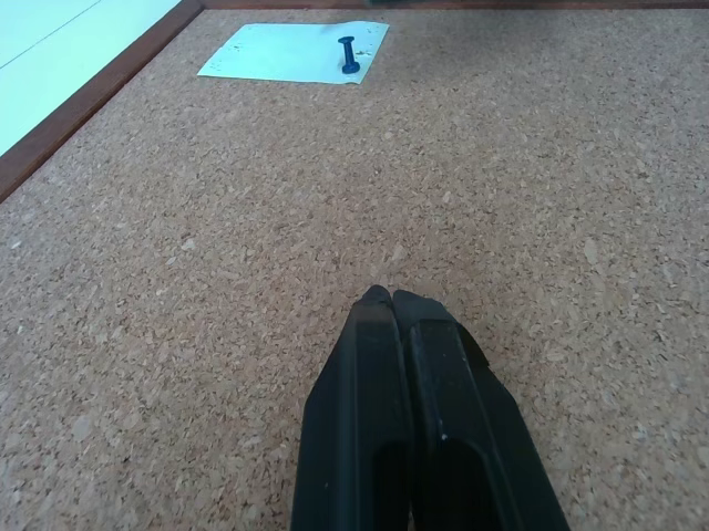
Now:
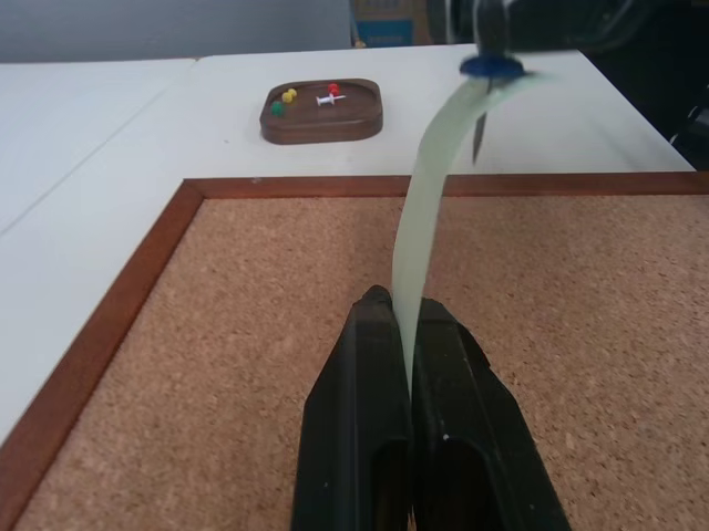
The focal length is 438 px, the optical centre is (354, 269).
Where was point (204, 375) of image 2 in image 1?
[156, 132]
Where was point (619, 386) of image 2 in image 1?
[520, 163]
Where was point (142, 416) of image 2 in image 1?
[100, 155]
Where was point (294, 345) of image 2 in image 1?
[236, 116]
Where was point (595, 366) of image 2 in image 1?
[505, 147]
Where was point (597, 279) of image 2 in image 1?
[552, 81]
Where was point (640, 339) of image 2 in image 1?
[567, 130]
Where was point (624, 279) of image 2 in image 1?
[582, 83]
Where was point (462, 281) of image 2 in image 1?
[411, 76]
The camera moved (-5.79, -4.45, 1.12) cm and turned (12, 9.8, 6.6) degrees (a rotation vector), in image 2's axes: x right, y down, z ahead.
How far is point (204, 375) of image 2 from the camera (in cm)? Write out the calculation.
In image 1: (156, 132)
Lens distortion: small
With the camera's turn undone = (156, 132) rotated by (-12, -9.8, -6.6) degrees = (57, 248)
Disparity in x = 57 - 204 = -147 px
Pixels from centre = 57 - 354 = -297 px
Depth = (focal length * move right - pixels from centre * move ahead) / disparity = (438 * (-5.79) - (-297) * 1.12) / (-147) = (-2536.02 - (-332.64)) / (-147) = -2203.38 / (-147) = 15.0 cm
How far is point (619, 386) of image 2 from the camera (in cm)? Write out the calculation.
In image 1: (520, 163)
Lens distortion: small
With the camera's turn undone = (520, 163) rotated by (-12, -9.8, -6.6) degrees = (428, 247)
Disparity in x = 428 - 619 = -191 px
Pixels from centre = 428 - 354 = 74 px
Depth = (focal length * move right - pixels from centre * move ahead) / disparity = (438 * (-5.79) - 74 * 1.12) / (-191) = (-2536.02 - 82.88) / (-191) = -2618.9 / (-191) = 13.7 cm
